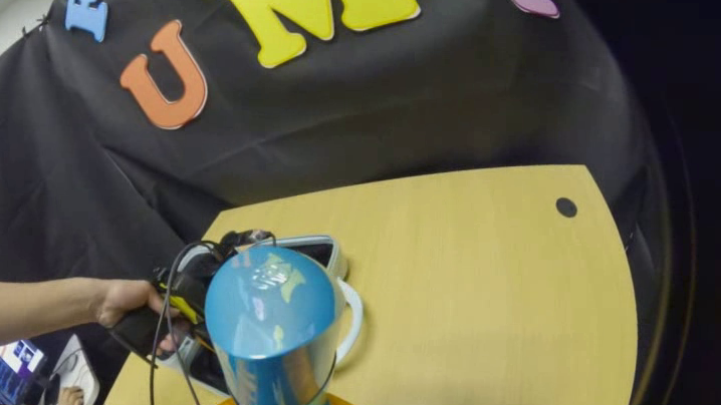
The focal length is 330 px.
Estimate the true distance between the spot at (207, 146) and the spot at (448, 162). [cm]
61.5

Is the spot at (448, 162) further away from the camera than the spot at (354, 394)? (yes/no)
Yes

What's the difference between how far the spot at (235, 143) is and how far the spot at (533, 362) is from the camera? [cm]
50.3

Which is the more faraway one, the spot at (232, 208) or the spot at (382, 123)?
spot at (232, 208)

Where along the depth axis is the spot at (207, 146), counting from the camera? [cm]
82.8

